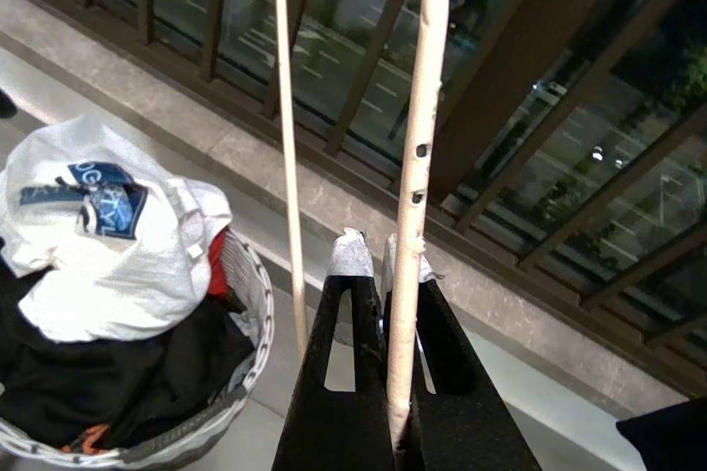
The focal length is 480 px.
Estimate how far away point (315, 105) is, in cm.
78.5
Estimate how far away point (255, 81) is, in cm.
79.4
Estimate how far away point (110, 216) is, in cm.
45.9
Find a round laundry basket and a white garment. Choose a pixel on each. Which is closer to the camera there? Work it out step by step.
Round laundry basket: at (250, 287), depth ≈ 66.6 cm
White garment: at (124, 236), depth ≈ 45.7 cm
Compare the depths: 45.7 < 66.6
Closer to the camera: white garment
